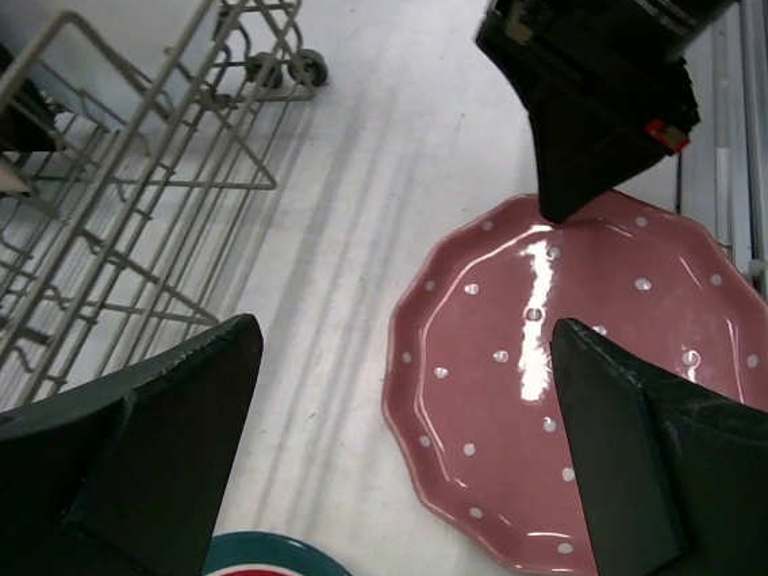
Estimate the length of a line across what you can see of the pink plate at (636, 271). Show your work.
Physical span: about 19.4 cm
Edge pixels: (419, 495), (715, 244)
Apparent span = sqrt((715 - 419)^2 + (495 - 244)^2) = 388 px
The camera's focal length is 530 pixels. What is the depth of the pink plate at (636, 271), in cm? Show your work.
Distance = focal length * physical span / apparent span = 530 * 19.4 / 388 = 26.5 cm
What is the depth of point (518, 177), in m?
0.37
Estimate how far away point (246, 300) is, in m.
0.39
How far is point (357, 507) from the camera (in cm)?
29.6
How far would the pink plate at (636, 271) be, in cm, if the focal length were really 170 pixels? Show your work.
Distance = focal length * physical span / apparent span = 170 * 19.4 / 388 = 8.5 cm
